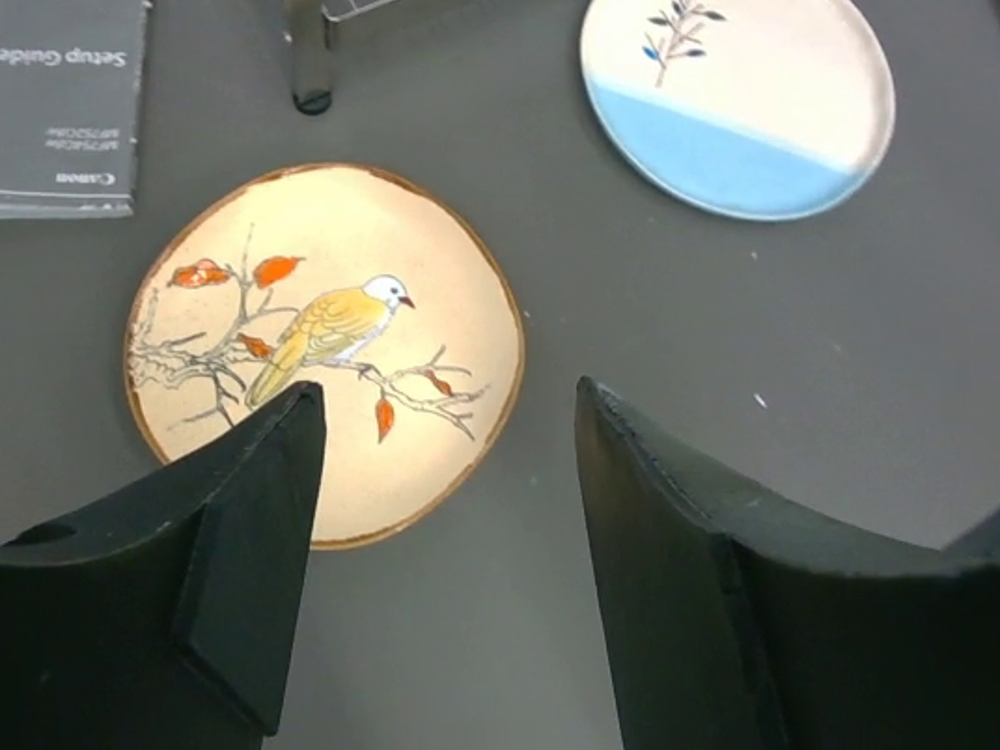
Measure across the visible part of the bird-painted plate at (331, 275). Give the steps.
Physical span ≈ 19.9 cm
Edge pixels: (164, 252), (494, 439)
Span in the image = sqrt((494 - 164)^2 + (439 - 252)^2) = 379 px
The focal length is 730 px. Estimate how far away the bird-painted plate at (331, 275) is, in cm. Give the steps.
Distance from the camera = focal length * physical span / span in the image = 730 * 19.9 / 379 = 38.3 cm
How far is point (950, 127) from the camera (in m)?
0.485
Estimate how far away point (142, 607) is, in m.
0.064
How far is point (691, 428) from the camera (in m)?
0.408
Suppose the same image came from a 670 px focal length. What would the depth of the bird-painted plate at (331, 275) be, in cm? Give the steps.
Distance from the camera = focal length * physical span / span in the image = 670 * 19.9 / 379 = 35.2 cm
